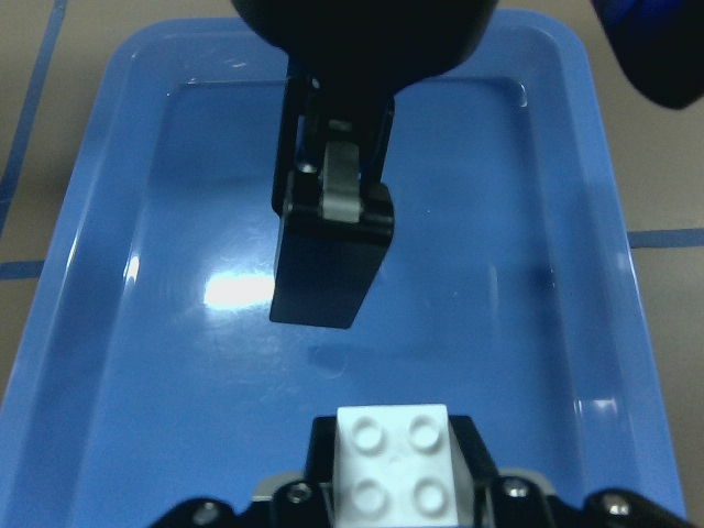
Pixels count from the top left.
Less than 30 centimeters from the camera: is that where the spot at x=586, y=382 is? Answer yes or no.
Yes

Depth reading at the spot at x=268, y=24?
Roughly 11.4 centimeters

Estimate the distance between the camera and the spot at x=649, y=284.
Roughly 24.8 centimeters

